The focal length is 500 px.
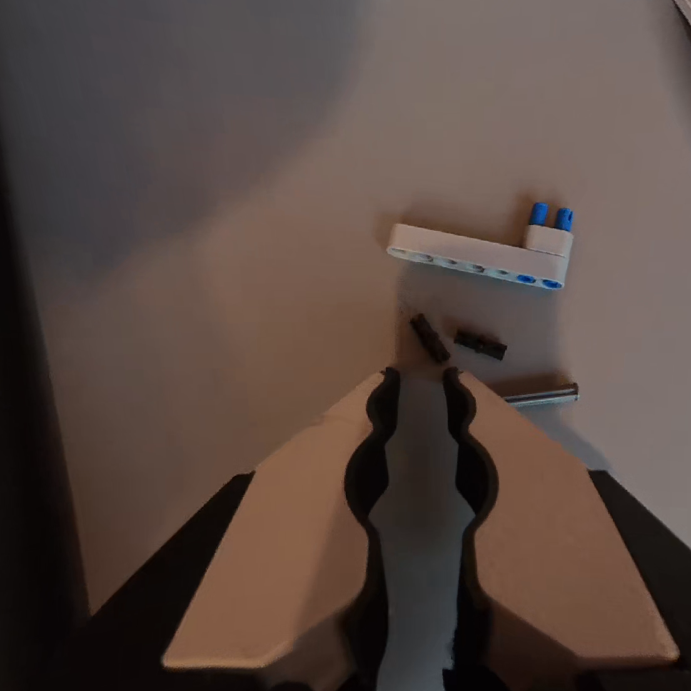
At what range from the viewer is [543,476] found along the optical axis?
0.09 metres

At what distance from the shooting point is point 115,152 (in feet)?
0.62

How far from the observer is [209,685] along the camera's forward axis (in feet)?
0.20

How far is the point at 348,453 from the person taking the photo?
9.9 cm

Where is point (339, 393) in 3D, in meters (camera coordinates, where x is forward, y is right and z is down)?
(0.158, -0.001, 0.016)

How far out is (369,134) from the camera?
0.18 metres

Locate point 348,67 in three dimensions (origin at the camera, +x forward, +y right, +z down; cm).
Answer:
(18.3, 0.4, -8.8)

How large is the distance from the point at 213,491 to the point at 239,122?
0.392 feet

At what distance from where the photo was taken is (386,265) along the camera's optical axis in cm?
16.5

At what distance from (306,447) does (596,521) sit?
5.7cm

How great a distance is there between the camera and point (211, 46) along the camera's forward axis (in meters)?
0.19

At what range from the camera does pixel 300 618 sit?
6.6cm

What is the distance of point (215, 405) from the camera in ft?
0.54

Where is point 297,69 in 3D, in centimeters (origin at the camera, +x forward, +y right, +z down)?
(18.6, -1.3, -8.8)

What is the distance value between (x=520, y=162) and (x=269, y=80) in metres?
0.09
